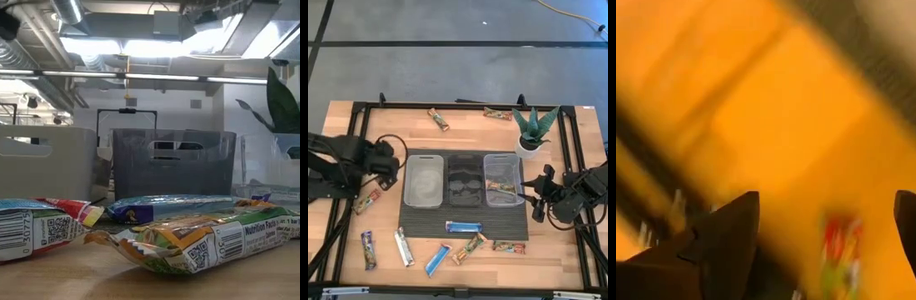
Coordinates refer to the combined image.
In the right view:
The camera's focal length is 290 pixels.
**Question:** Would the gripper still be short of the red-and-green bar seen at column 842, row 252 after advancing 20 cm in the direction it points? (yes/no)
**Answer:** No

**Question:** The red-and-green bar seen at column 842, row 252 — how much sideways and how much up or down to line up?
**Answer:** Right: 3.5 cm, down: 12.0 cm

